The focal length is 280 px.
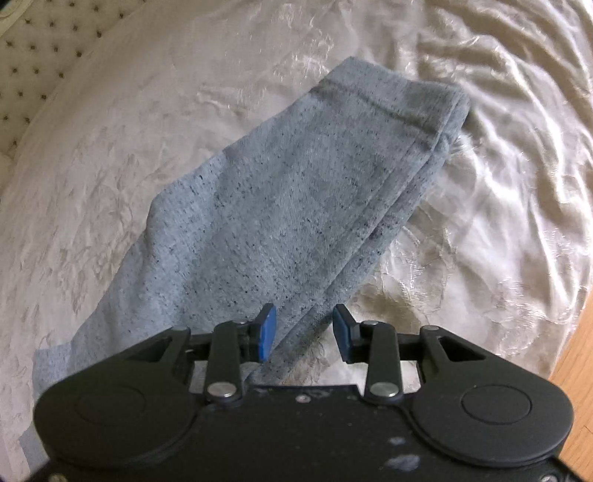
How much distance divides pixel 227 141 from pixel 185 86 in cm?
16.5

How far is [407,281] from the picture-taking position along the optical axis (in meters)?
0.167

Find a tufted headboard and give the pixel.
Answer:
[33,52]

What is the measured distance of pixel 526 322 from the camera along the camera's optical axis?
0.133m

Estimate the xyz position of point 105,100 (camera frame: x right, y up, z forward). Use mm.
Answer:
(-445, 339, 440)

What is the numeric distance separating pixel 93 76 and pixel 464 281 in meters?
1.168

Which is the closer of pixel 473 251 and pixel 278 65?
pixel 473 251

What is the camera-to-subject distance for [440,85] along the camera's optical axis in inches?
7.24

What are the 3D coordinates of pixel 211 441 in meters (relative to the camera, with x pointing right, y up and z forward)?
(-0.017, -0.036, 0.042)

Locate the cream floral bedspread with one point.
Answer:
(482,185)

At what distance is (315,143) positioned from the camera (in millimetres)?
194

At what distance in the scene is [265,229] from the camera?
0.183 meters

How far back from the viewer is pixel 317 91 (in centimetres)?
21.8

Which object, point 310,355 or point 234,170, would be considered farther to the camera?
point 234,170

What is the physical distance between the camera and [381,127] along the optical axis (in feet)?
0.598

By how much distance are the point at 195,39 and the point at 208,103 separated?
0.822 feet

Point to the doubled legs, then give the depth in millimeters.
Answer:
(297, 193), 185 millimeters

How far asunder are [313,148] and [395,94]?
3.23 inches

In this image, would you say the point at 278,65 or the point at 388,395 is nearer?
the point at 388,395

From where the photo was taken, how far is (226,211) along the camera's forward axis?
197 millimetres
